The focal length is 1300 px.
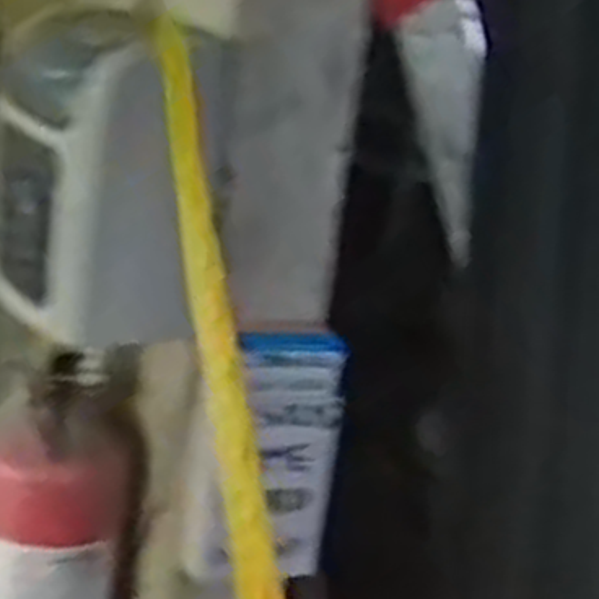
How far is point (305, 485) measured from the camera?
1.006 meters

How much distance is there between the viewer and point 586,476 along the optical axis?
26.29 inches

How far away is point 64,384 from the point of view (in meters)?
1.040

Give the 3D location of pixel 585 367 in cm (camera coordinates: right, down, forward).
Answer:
(14.3, 3.4, 65.6)

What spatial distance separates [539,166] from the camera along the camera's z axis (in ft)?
2.309

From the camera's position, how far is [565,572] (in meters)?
0.674

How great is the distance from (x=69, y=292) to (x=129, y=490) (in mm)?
203

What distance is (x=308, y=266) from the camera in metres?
1.042

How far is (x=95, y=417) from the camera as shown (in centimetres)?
102.8

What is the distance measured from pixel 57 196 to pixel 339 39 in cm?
23.4

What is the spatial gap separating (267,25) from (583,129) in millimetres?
359

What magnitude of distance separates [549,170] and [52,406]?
49.1cm

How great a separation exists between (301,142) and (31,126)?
203 mm

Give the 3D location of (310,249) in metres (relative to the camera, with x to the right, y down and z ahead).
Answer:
(0.008, -0.038, 1.042)

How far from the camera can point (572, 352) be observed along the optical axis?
2.164 feet

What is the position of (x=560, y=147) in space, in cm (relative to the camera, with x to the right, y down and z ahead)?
(13.2, -7.6, 67.8)

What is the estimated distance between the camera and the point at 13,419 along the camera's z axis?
1.030 meters
